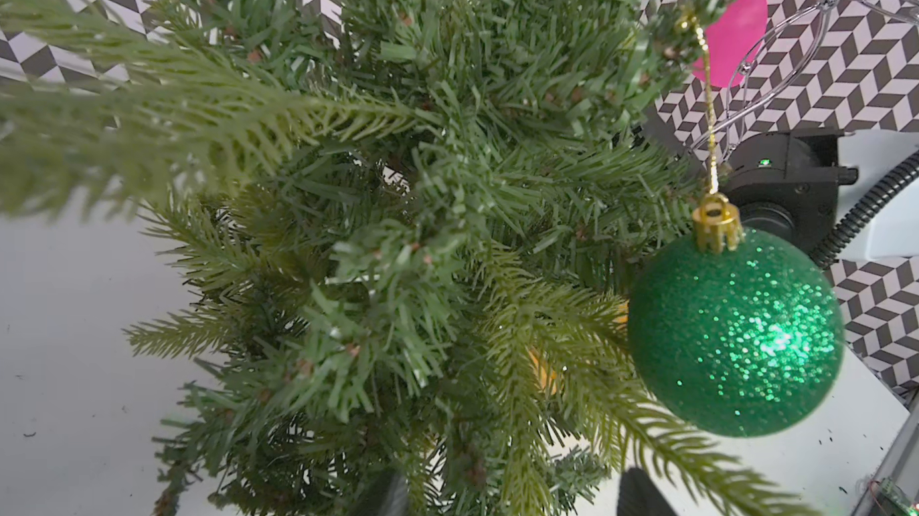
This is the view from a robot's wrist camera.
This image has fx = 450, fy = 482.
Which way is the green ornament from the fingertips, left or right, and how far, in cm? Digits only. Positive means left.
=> -7.0
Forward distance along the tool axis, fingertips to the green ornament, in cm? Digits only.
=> 3.5
